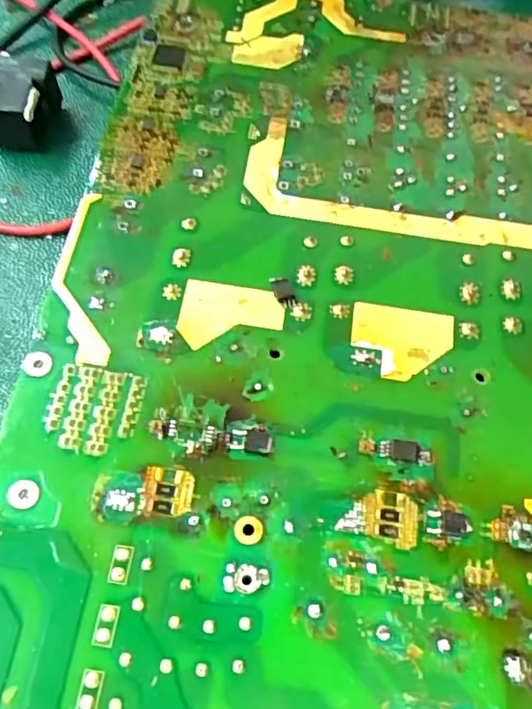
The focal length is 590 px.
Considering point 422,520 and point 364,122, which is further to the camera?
point 364,122

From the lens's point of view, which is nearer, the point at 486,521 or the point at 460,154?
the point at 486,521

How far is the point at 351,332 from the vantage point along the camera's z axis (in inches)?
7.28

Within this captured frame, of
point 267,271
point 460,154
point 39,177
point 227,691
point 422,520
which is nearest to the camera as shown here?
point 227,691

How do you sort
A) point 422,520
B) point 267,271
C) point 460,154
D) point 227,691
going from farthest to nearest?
point 460,154 → point 267,271 → point 422,520 → point 227,691

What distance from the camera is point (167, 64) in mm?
235

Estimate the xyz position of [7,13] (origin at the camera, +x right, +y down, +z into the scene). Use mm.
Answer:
(-127, -167, 295)

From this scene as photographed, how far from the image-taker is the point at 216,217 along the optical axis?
20.3 cm

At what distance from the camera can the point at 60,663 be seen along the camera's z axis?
139 mm

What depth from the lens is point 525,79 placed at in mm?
243

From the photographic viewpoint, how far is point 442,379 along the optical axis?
179mm

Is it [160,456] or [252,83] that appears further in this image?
[252,83]

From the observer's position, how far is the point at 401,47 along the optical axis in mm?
248

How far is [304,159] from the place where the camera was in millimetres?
218

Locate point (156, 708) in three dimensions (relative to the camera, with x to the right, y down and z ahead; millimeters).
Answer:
(-26, 84, 136)

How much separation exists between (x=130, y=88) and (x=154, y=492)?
15.8 centimetres

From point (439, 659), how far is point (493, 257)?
129mm

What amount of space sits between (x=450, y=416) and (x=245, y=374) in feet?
0.205

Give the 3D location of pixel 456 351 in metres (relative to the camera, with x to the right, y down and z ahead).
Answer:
(0.060, -0.001, 0.183)

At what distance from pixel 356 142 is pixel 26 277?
135mm

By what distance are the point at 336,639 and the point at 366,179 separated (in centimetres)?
15.3

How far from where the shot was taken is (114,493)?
15.9 cm

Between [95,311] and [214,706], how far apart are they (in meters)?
0.116
